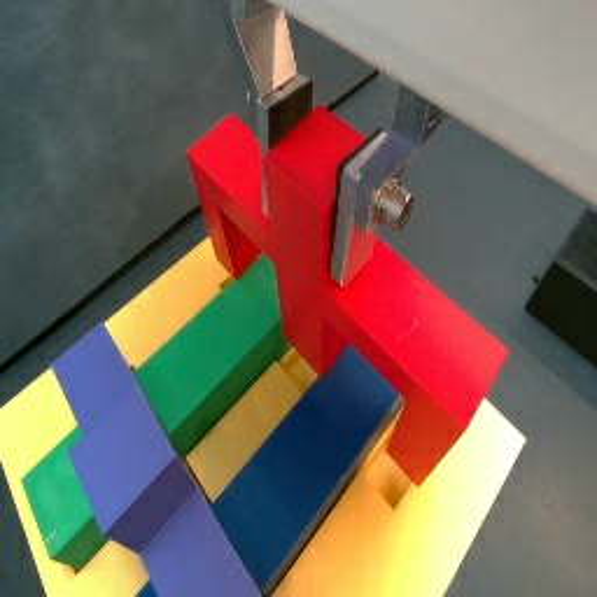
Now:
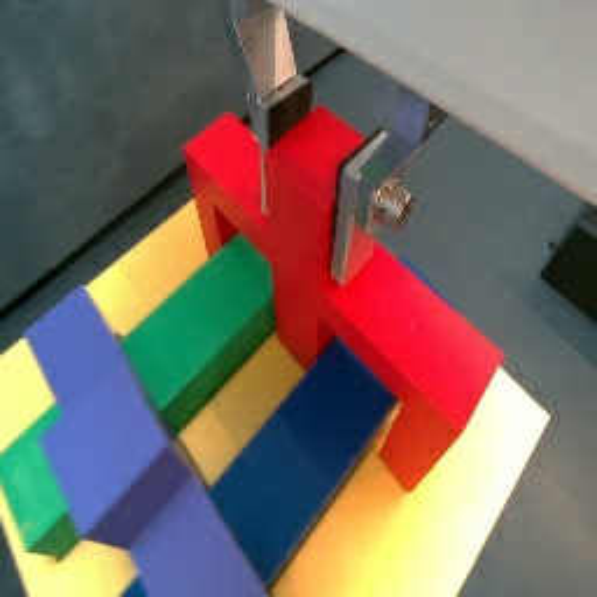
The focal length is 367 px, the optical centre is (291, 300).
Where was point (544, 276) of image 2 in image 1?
[528, 309]
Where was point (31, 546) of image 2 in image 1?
[54, 554]
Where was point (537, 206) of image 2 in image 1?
[521, 243]
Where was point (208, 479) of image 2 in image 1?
[211, 496]
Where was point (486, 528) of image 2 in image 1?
[466, 542]
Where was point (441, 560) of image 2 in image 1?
[425, 572]
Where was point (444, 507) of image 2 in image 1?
[427, 523]
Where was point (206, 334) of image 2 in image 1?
[210, 365]
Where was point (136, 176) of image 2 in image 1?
[148, 222]
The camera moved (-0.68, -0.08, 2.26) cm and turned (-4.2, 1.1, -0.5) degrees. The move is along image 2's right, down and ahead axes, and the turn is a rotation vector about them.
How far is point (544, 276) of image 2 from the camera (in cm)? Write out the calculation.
Same point in image 1: (528, 309)
Lens distortion: small
Corrected for the turn = (528, 309) rotated by (4.2, -1.1, 0.5) degrees = (518, 284)
Disparity in x = 518 - 544 = -26 px
Pixels from centre = 518 - 291 = 227 px
Depth = (focal length × move right - pixels from centre × move ahead) / disparity = (367 × (-0.68) - 227 × 2.26) / (-26) = (-249.56 - 513.02) / (-26) = -762.58 / (-26) = 29.3 cm
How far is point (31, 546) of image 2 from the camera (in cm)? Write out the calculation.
Same point in image 1: (54, 554)
Lens distortion: small, but non-square pixels can throw off triangulation
Estimated depth ≈ 14.5 cm
